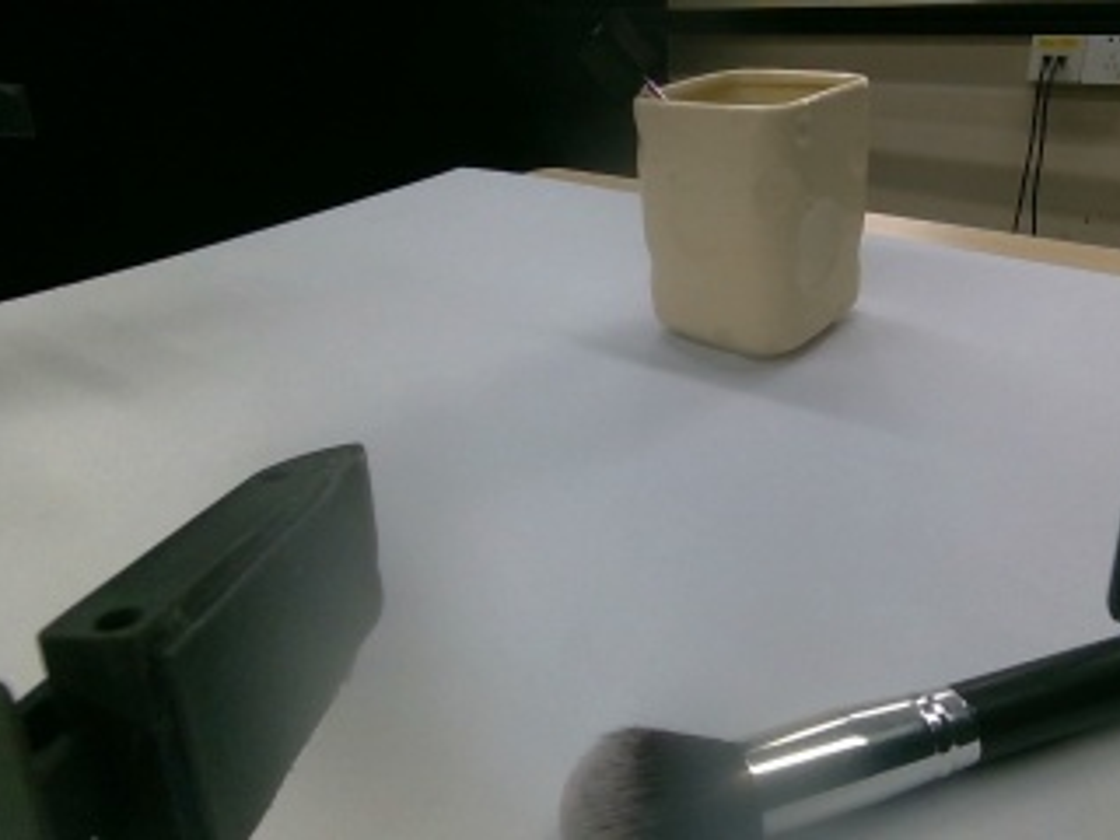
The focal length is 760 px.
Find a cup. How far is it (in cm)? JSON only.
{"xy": [757, 197], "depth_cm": 29.6}
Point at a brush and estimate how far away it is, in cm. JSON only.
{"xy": [845, 750], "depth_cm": 15.7}
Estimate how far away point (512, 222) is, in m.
0.549
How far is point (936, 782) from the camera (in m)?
0.167
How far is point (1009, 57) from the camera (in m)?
1.327
